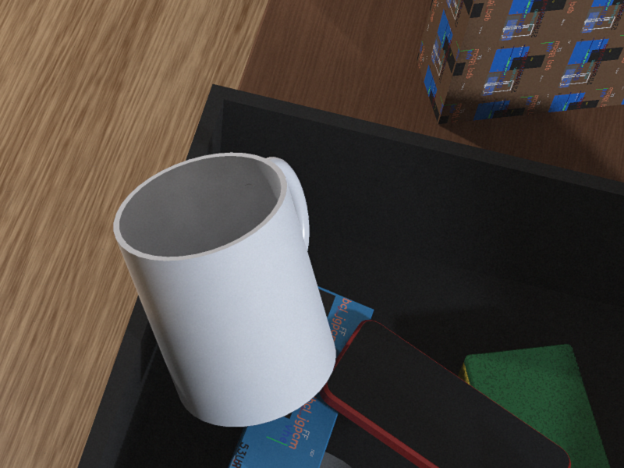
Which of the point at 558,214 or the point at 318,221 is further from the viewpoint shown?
the point at 318,221

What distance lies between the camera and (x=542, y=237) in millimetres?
810

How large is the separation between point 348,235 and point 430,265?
0.059 metres

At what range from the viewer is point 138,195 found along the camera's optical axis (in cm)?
65.9

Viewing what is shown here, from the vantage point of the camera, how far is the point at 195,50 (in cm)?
184.9

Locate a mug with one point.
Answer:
[232,296]

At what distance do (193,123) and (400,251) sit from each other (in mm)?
959

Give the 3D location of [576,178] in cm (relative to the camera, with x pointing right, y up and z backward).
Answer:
(15.8, 3.3, -76.2)

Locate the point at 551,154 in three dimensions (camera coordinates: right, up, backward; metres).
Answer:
(0.174, 0.057, -0.924)

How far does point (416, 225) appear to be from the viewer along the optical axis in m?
0.830

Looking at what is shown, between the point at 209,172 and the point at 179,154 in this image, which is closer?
the point at 209,172

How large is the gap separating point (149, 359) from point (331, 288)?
16.2 cm

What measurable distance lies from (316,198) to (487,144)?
0.161 m

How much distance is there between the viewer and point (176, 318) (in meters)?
0.627

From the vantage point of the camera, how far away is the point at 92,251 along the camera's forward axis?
5.398 ft

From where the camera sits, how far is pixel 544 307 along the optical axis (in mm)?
848

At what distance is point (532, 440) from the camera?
28.33 inches

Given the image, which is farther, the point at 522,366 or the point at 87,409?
the point at 87,409
